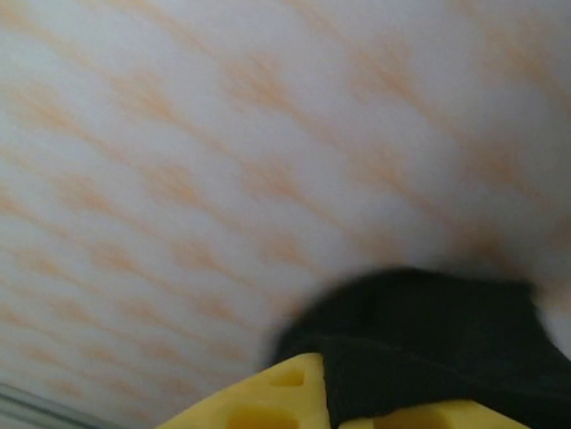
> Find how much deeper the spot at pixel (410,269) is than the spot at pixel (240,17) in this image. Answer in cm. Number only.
15.8
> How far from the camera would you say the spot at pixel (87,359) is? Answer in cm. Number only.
74.0
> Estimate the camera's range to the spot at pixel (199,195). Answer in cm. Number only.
47.3
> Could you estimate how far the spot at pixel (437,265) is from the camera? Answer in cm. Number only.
49.0
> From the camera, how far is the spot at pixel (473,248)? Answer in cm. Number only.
46.6
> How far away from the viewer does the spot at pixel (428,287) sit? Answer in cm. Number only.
49.8
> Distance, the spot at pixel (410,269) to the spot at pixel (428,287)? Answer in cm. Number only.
2.5
